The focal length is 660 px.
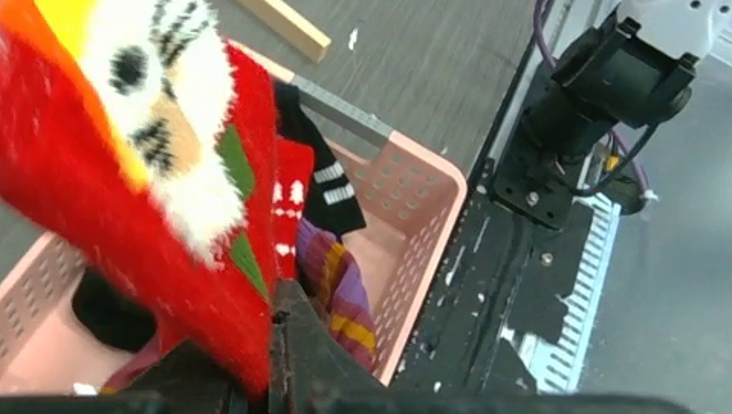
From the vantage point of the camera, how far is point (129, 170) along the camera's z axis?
70 millimetres

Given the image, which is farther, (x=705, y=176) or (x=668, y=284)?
(x=705, y=176)

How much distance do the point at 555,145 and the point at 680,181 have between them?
0.15 metres

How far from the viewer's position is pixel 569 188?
1.999 feet

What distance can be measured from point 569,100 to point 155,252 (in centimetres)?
54.8

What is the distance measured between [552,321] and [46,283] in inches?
14.77

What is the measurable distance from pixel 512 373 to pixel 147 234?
0.47 m

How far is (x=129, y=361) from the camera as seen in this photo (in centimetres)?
40.1

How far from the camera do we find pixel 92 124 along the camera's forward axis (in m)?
0.07

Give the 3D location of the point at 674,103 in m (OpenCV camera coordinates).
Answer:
(0.221, -0.076, 0.515)

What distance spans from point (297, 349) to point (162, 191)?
3.4 cm

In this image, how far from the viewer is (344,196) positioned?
484 millimetres

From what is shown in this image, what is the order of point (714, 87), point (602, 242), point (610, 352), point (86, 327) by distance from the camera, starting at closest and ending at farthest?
1. point (86, 327)
2. point (610, 352)
3. point (602, 242)
4. point (714, 87)

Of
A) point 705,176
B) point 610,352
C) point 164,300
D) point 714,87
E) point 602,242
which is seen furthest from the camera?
point 714,87

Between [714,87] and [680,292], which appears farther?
[714,87]

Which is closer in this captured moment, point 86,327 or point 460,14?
point 86,327

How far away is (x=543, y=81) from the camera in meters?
0.68

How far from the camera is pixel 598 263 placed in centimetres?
58.7

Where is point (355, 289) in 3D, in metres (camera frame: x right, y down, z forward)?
(-0.008, 0.049, 0.393)

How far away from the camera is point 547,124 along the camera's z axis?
0.60 metres

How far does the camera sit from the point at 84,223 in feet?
0.21

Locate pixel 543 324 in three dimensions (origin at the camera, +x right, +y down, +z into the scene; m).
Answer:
(0.134, 0.091, 0.535)
